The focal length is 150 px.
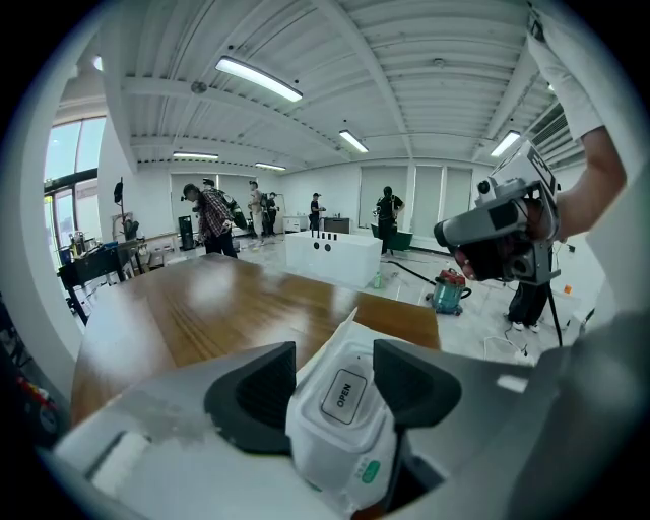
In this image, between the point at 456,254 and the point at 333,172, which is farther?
the point at 333,172

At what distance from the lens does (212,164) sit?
3.796m

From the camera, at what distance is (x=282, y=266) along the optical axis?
2.753 meters

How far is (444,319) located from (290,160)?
5.590 metres

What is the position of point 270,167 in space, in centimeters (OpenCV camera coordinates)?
(-186.6, -308.4, 421.9)

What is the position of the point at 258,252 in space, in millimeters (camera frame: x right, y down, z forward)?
(-1768, -295, 3611)

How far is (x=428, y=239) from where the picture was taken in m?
4.006

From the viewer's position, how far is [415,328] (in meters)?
0.250

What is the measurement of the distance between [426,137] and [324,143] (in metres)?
2.367

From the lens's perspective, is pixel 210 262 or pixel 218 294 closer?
pixel 218 294

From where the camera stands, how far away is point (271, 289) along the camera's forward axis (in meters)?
0.374

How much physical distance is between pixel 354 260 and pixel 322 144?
3.041 m

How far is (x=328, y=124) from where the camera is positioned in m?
2.550

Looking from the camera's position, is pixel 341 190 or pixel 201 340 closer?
pixel 201 340

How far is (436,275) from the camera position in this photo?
251.4 centimetres

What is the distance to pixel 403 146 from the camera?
3191 millimetres

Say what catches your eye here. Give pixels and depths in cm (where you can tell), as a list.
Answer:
- lid [342, 394]: 9.9 cm
- pack [336, 438]

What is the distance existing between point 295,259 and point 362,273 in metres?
1.184
